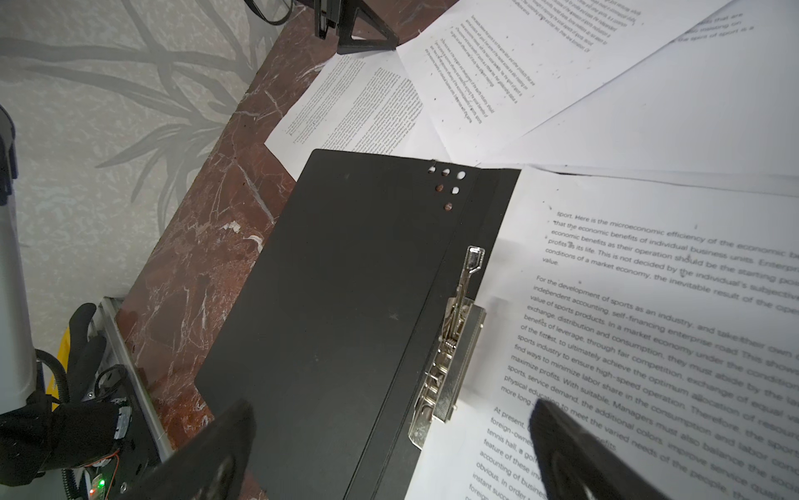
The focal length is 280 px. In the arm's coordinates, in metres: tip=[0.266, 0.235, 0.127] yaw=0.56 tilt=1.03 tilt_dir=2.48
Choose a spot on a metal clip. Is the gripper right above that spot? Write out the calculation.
Metal clip: at (439, 389)
Where the gripper would land: (472, 408)
Offset right in the image ≈ -0.014 m
Offset up in the image ≈ 0.010 m
Image right, in the arm's axes = (cos(yaw), sin(yaw)) = (cos(0.56), sin(0.56)) = (0.847, 0.531)
Image up, in the arm's axes = (-sin(yaw), cos(yaw)) = (-0.531, 0.847)
Move = offset right · image right + offset up · image up = -0.014 · (0.847, 0.531) + 0.010 · (-0.531, 0.847) = (-0.017, 0.001) m
Target = tip + move = (0.266, 0.235) + (-0.017, 0.001) = (0.249, 0.236) m
Length of the move = √((-0.017)² + 0.001²) = 0.017 m
Lined up (within 0.02 m)? 0.017 < 0.02, so yes
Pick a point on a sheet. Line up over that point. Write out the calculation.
Sheet: at (639, 294)
Where the gripper would land: (472, 408)
Offset right in the image ≈ 0.103 m
Offset up in the image ≈ 0.053 m
Image right, in the arm's axes = (cos(yaw), sin(yaw)) = (cos(0.56), sin(0.56)) = (0.847, 0.531)
Image up, in the arm's axes = (-sin(yaw), cos(yaw)) = (-0.531, 0.847)
Move = offset right · image right + offset up · image up = 0.103 · (0.847, 0.531) + 0.053 · (-0.531, 0.847) = (0.059, 0.100) m
Target = tip + move = (0.266, 0.235) + (0.059, 0.100) = (0.325, 0.335) m
Length of the move = √(0.059² + 0.100²) = 0.116 m
Already lined up (within 0.02 m)? 0.116 ≥ 0.02, so no
